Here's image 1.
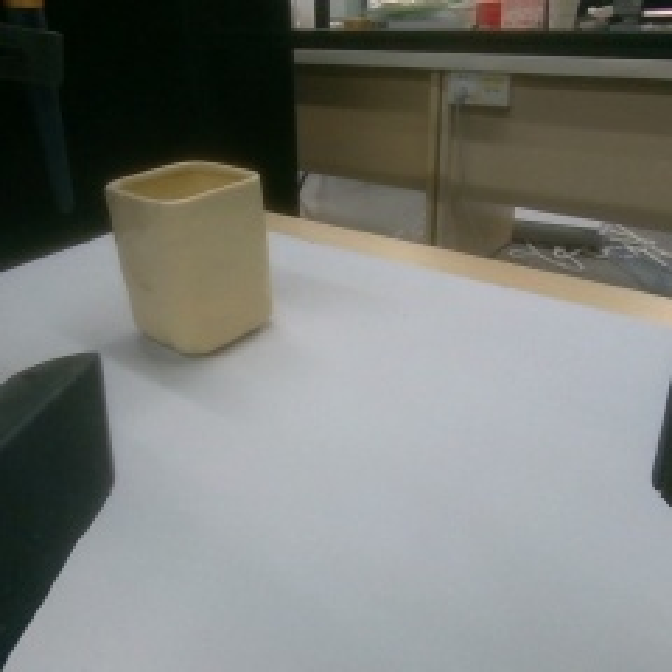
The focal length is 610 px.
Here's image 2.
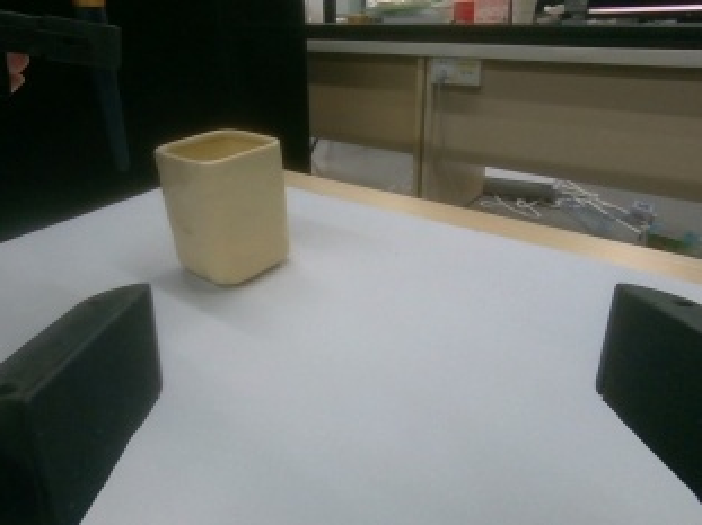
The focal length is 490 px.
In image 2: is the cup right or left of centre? Left.
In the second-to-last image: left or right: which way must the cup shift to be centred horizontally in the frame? Right.
